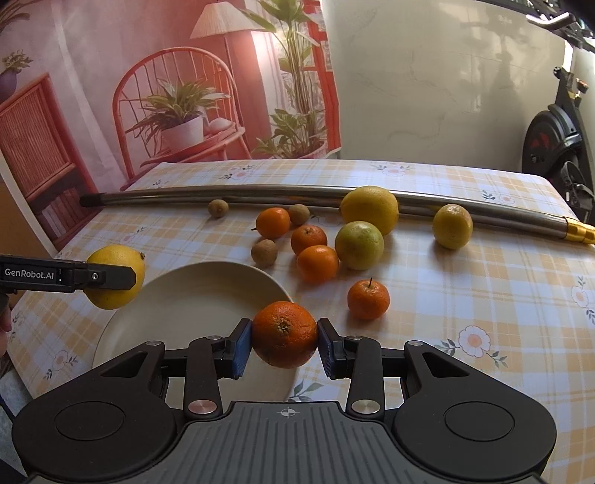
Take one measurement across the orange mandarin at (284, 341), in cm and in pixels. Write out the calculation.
Real size ≈ 3.3 cm
Opposite edges: (283, 368), (286, 301)
Apparent size = sqrt((286 - 283)^2 + (368 - 301)^2) = 67 px
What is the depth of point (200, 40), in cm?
62.7
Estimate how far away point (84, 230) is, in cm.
47.8
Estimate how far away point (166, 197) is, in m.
0.450
